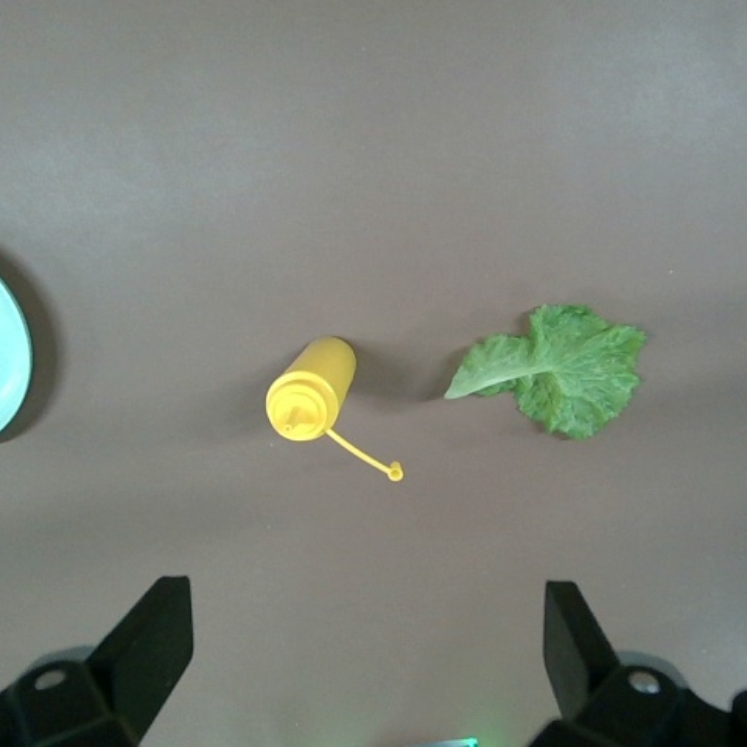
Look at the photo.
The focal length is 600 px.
how far should the hand go to the side and up or down to be in front of the yellow squeeze bottle
Use cm. No need to be exact. Tell me briefly.
5cm left and 2cm up, roughly.

Give the distance from the end effector fingertips to the leaf. Use cm. No need to be exact. Tell me briefly.
Around 38cm to the leaf.

From this vantage point, how far off is the yellow squeeze bottle? Use cm. No need to be exact. Tell me briefly.
38cm from the camera.

